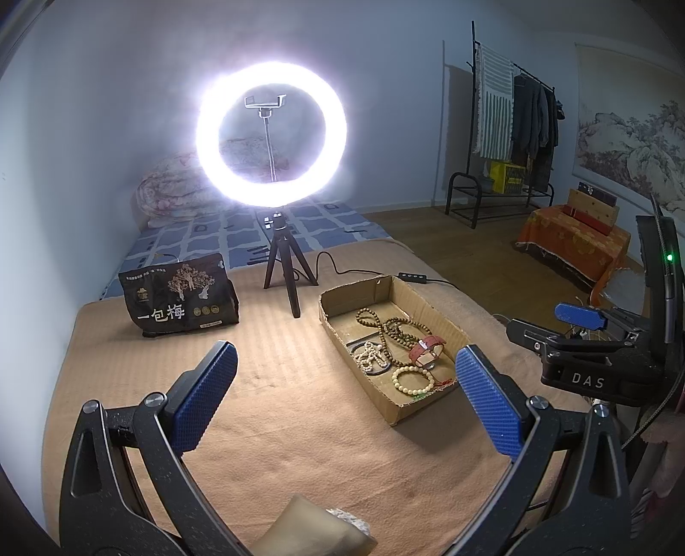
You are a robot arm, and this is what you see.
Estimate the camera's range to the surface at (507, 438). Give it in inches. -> 2.4 inches.
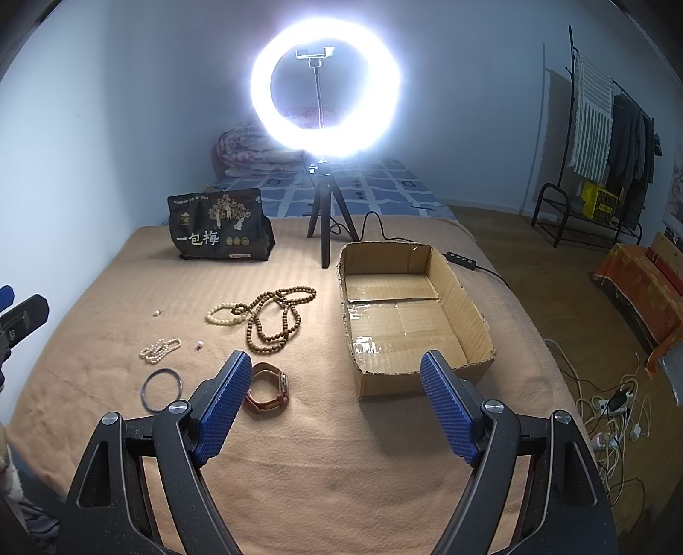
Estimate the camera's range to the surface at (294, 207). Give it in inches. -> 31.2 inches.
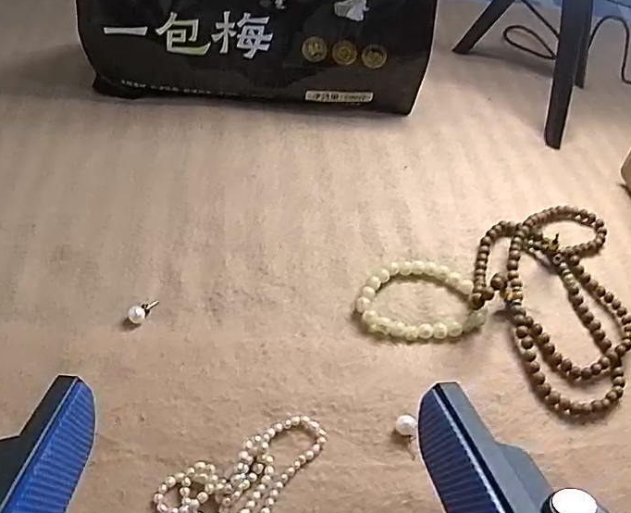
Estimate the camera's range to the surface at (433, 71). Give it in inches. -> 17.4 inches.
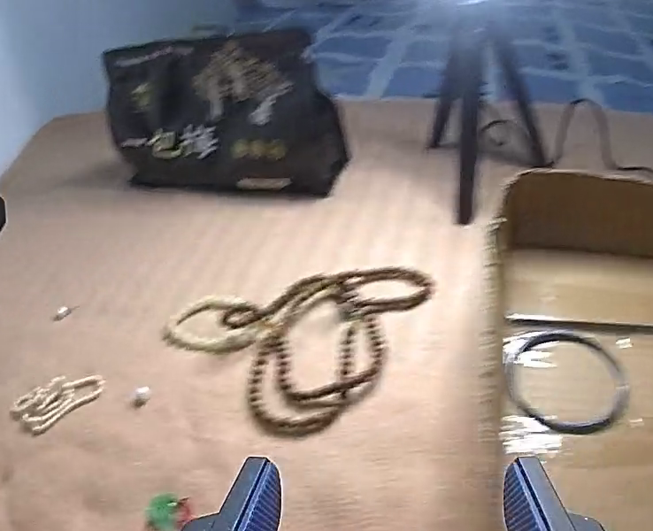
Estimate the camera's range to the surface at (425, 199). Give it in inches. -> 17.8 inches.
